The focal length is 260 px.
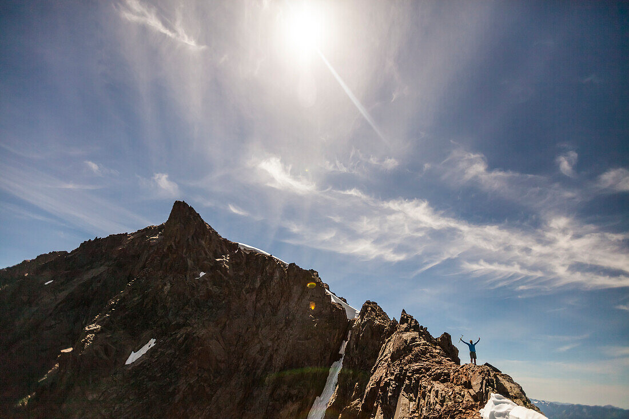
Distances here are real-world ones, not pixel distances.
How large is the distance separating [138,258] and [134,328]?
58.9 feet

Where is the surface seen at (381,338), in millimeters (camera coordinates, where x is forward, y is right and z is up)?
(39000, 9971, -19342)

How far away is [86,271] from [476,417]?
76.8 m

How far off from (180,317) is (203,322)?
438cm

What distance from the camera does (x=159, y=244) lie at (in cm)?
5547

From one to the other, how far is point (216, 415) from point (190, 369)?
25.5 ft

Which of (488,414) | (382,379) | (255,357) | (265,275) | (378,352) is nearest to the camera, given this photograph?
(488,414)

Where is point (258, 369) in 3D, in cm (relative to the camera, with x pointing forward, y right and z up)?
(4331, -936, -2661)

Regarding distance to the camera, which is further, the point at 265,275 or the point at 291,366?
the point at 265,275

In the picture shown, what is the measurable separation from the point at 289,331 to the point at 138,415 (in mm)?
23552

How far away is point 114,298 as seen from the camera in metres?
49.1

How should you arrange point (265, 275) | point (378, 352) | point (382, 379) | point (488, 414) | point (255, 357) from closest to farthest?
point (488, 414) < point (382, 379) < point (378, 352) < point (255, 357) < point (265, 275)

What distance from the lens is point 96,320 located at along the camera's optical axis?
1795 inches

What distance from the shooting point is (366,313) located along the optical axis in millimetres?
44250

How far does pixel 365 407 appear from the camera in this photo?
2978 centimetres

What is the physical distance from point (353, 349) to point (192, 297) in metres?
30.4

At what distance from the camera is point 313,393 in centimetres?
4062

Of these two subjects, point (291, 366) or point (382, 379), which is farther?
point (291, 366)

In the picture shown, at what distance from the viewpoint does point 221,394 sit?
1578 inches

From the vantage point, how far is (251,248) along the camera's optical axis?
69.8 meters

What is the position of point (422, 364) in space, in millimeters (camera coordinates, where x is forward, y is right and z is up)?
(27422, 11404, -16308)

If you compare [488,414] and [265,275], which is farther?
[265,275]

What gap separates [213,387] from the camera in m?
40.7
